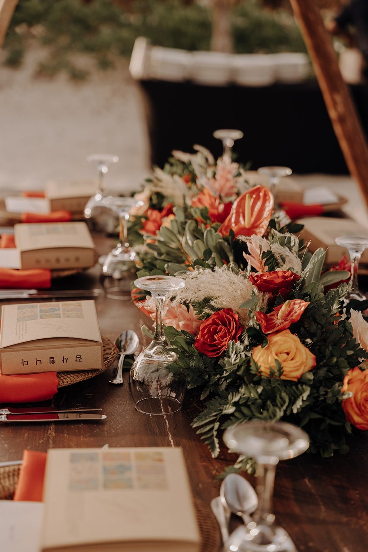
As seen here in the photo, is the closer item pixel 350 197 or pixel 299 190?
pixel 299 190

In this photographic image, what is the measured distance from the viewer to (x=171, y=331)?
1053 mm

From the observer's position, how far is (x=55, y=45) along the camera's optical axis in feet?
33.8

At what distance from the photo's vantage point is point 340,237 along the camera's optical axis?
4.08ft

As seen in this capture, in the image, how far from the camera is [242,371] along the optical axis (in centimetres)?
94

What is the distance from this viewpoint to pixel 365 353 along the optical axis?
0.96m

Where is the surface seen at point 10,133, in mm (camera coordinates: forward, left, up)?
(8594, 2479, 2038)

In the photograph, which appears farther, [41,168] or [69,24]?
[69,24]

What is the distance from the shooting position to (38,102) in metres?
9.71

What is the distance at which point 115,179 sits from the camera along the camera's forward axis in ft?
20.6

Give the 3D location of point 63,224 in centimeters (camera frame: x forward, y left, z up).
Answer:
(184, 37, 16)

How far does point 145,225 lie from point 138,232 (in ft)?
0.31

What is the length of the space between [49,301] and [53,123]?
813 cm

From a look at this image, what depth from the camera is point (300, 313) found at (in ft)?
3.03

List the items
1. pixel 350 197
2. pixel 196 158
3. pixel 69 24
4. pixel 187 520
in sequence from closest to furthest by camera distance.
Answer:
pixel 187 520 → pixel 196 158 → pixel 350 197 → pixel 69 24

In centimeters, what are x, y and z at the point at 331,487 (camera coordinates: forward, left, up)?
(84, -20, -29)

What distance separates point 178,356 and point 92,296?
1.97ft

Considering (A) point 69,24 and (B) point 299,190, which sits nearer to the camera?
(B) point 299,190

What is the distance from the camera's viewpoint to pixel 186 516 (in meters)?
0.65

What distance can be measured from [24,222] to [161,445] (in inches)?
57.0

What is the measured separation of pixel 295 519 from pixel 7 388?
512 mm

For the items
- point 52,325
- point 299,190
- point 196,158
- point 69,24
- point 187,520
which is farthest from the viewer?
point 69,24

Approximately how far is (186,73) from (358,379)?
200 inches
